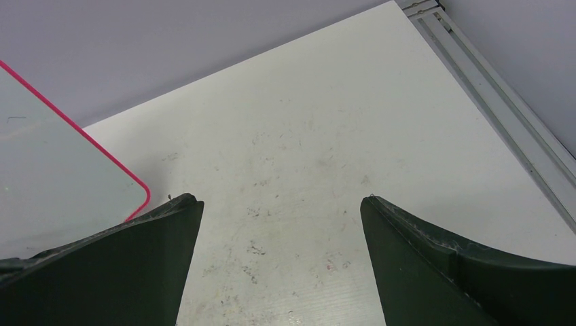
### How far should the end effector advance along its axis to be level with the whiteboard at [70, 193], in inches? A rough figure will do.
7

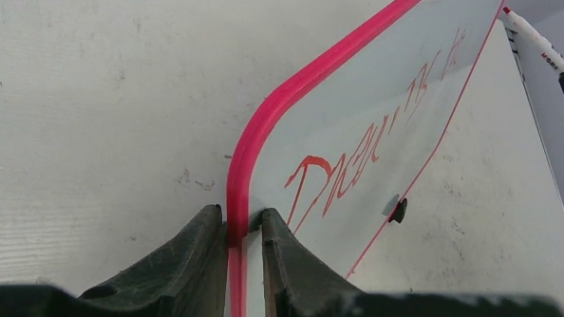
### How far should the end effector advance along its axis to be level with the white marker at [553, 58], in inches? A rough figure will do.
6

